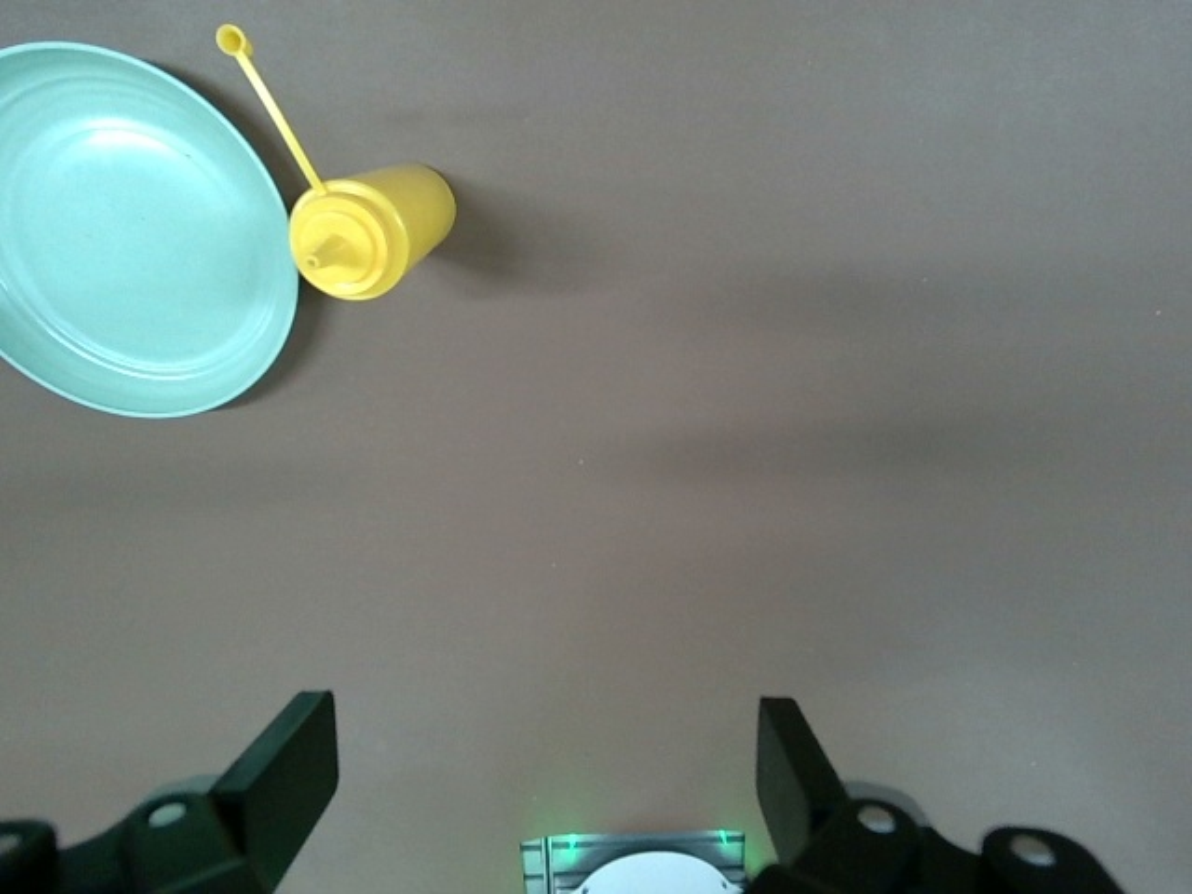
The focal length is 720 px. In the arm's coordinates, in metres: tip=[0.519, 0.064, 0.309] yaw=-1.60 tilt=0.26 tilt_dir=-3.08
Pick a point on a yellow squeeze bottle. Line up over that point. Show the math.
Yellow squeeze bottle: at (362, 228)
Going straight down, the gripper lands at: (564, 362)
Offset right in the picture: about -0.073 m
Offset up in the picture: about 0.095 m
Picture right, in the arm's axes = (cos(yaw), sin(yaw)) = (cos(-1.60), sin(-1.60)) = (-0.029, -1.000)
Picture up, in the arm's axes = (-sin(yaw), cos(yaw)) = (1.000, -0.029)
Move = offset right * picture right + offset up * picture up = -0.073 * (-0.029, -1.000) + 0.095 * (1.000, -0.029) = (0.097, 0.070) m
Target = tip + move = (0.519, 0.064) + (0.097, 0.070) = (0.616, 0.134) m
Distance to move = sqrt(0.097^2 + 0.070^2) = 0.120 m
Lined up before moving (within 0.02 m)? 0.120 >= 0.02, so no
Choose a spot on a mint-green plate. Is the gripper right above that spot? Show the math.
Mint-green plate: at (151, 278)
Going straight down, the gripper lands at: (564, 362)
Offset right in the picture: about -0.241 m
Offset up in the picture: about 0.058 m
Picture right, in the arm's axes = (cos(yaw), sin(yaw)) = (cos(-1.60), sin(-1.60)) = (-0.029, -1.000)
Picture up, in the arm's axes = (-sin(yaw), cos(yaw)) = (1.000, -0.029)
Move = offset right * picture right + offset up * picture up = -0.241 * (-0.029, -1.000) + 0.058 * (1.000, -0.029) = (0.065, 0.239) m
Target = tip + move = (0.519, 0.064) + (0.065, 0.239) = (0.584, 0.303) m
Distance to move = sqrt(0.065^2 + 0.239^2) = 0.248 m
Lined up (within 0.02 m)? 0.248 >= 0.02, so no
